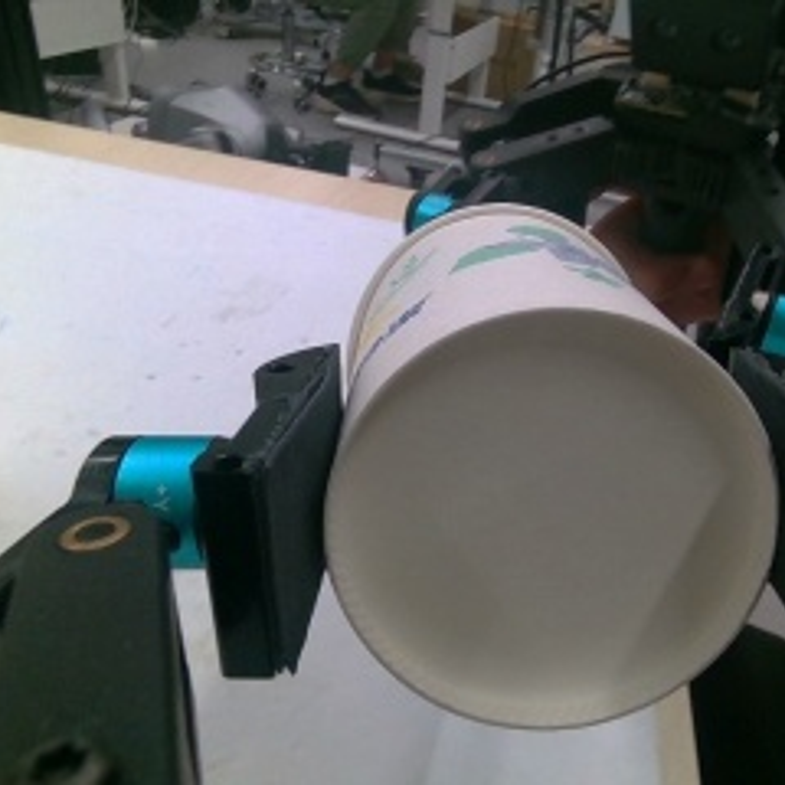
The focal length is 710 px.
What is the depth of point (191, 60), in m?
3.191
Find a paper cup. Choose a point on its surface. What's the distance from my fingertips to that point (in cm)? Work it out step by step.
Where the fingertips would meet: at (531, 438), depth: about 11.4 cm
Paper cup: at (554, 508), depth: about 8.4 cm
Forward = object depth - fingertip depth = 8.4 - 11.4 = -3.0 cm
Right of the fingertips: about 0.0 cm
Down from the fingertips: about 0.6 cm
Straight-line distance = sqrt(forward^2 + right^2 + down^2) = sqrt((-3.0)^2 + 0.0^2 + 0.6^2) = 3.1 cm
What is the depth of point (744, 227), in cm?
20.3
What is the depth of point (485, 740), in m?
0.209
